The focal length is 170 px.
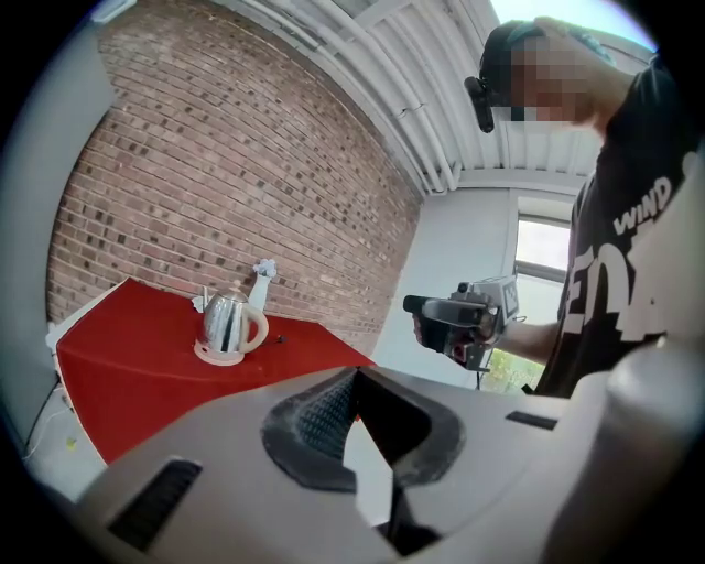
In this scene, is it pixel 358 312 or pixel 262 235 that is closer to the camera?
pixel 262 235

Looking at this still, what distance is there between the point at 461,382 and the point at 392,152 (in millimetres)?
2371

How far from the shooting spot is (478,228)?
4.994ft

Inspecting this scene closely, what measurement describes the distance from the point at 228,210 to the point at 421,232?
77.00 inches

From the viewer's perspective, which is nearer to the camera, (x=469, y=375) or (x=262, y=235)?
(x=262, y=235)

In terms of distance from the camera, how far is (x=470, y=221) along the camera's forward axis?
1.588m

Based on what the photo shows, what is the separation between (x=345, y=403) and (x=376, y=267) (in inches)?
61.37

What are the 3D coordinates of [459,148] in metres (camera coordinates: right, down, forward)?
(1.193, -1.501, 1.371)

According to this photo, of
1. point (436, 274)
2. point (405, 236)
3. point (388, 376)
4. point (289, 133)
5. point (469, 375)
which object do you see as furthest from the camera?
point (405, 236)

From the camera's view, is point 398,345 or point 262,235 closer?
point 262,235

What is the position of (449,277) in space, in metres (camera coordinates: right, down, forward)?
(1.024, -0.050, 1.617)

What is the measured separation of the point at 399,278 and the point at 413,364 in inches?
38.72

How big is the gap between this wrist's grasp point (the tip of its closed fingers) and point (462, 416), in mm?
73

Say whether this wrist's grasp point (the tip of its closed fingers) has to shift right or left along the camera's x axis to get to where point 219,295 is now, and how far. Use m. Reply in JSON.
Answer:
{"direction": "left", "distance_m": 0.386}

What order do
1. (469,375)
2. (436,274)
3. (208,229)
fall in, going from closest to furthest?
1. (208,229)
2. (469,375)
3. (436,274)

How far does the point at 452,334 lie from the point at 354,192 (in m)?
1.301

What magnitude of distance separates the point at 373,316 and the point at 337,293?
61.1cm

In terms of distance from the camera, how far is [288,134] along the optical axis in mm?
794

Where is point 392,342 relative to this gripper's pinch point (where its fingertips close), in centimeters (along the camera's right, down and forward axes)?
(44.2, 63.7, 169.9)

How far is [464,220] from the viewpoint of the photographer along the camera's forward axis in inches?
64.53

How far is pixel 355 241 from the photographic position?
136.4 cm

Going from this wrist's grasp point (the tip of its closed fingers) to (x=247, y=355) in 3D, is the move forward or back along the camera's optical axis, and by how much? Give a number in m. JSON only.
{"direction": "forward", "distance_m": 0.378}

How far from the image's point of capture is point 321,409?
0.223ft

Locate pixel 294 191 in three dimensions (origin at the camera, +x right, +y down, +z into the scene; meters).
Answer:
(-0.366, -0.567, 0.931)

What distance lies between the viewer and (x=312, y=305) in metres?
1.210

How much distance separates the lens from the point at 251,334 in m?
0.644

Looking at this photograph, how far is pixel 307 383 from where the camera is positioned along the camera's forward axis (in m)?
0.083
